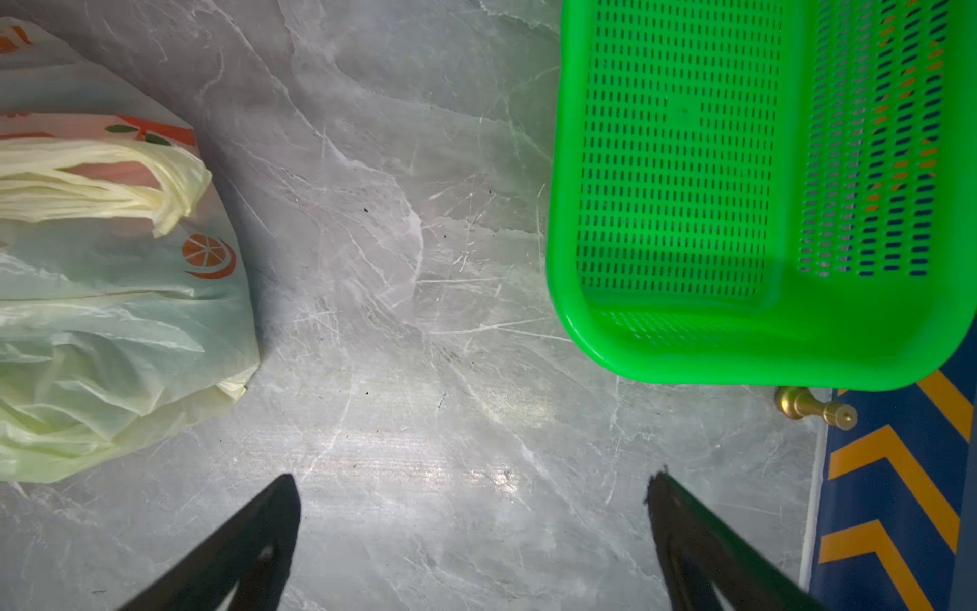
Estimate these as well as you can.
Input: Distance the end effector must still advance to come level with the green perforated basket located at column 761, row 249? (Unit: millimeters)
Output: ~212 mm
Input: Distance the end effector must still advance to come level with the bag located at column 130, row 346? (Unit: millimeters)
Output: ~101 mm
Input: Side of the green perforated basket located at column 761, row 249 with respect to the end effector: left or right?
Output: Right
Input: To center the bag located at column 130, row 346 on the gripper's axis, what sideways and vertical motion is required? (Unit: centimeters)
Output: Left 19.4 cm, down 2.4 cm
